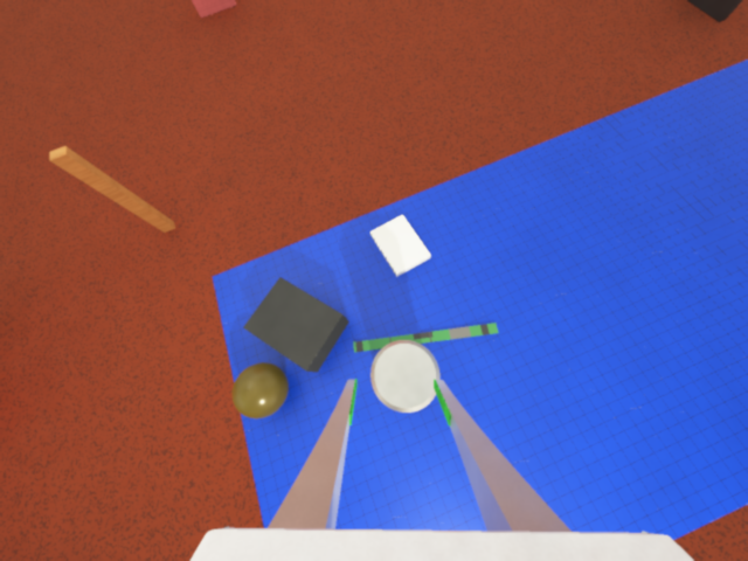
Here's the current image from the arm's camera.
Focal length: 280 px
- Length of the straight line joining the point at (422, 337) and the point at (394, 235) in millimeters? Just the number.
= 160
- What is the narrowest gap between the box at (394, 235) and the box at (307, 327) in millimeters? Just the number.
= 98
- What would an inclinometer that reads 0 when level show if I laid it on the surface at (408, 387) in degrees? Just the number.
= 0
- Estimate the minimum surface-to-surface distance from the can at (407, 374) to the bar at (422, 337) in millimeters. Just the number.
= 8
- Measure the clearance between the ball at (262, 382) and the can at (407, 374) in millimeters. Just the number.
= 117
